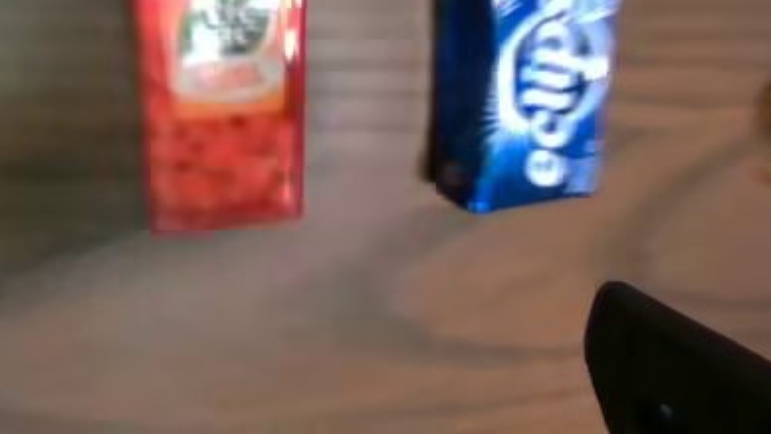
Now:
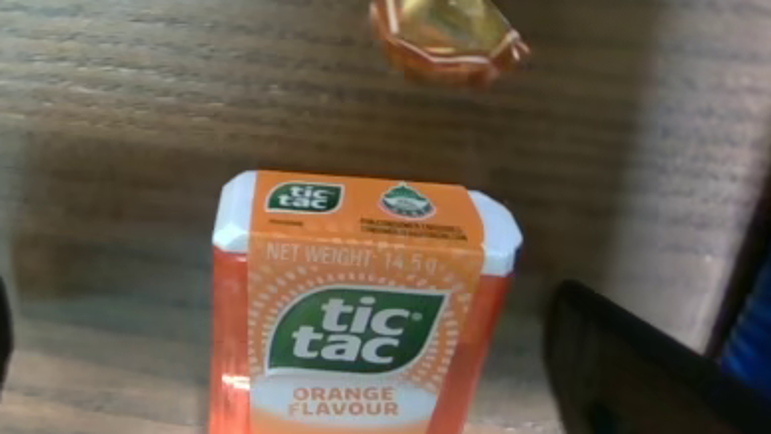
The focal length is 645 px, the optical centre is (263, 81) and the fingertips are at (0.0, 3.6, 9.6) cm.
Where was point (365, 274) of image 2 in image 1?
out of view
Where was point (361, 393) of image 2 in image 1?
[240, 69]
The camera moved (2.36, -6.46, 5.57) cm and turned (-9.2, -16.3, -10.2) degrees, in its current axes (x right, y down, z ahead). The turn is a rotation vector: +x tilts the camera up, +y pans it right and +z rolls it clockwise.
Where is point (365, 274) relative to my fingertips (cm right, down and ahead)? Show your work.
Same point in image 1: out of view, so can't triangulate
Depth by eye ≈ 8.1 cm
Right of the camera = (x - centre x) * depth / focal length = (365 - 263) * 8.1 / 645 = 1.3 cm
Down from the camera = (y - centre y) * depth / focal length = (274 - 81) * 8.1 / 645 = 2.4 cm
Offset = (right, down, depth) - fingertips = (1.3, 2.4, 8.1) - (0.0, 3.6, 9.6) = (1.3, -1.2, -1.5) cm
Would closing now pinch that exact spot? maybe
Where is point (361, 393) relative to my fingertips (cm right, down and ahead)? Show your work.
Same point in image 1: (240, 69)
Lens distortion: small
With the camera's turn undone = (240, 69) rotated by (9.2, 16.3, 10.2) degrees = (440, -25)
Disparity in y = -25 - 393 = -418 px
Pixels from centre = -25 - 81 = -106 px
Depth = (focal length * move down - pixels from centre * move ahead) / disparity = (645 * (-6.46) - (-106) * 5.57) / (-418) = (-4166.7 - (-590.42)) / (-418) = -3576.28 / (-418) = 8.6 cm
Right of the camera = (x - centre x) * depth / focal length = (361 - 263) * 8.6 / 645 = 1.3 cm
Down from the camera = (y - centre y) * depth / focal length = (393 - 81) * 8.6 / 645 = 4.2 cm
Offset = (right, down, depth) - fingertips = (1.3, 4.2, 8.6) - (0.0, 3.6, 9.6) = (1.3, 0.6, -1.0) cm
Would closing now pinch that exact spot? yes
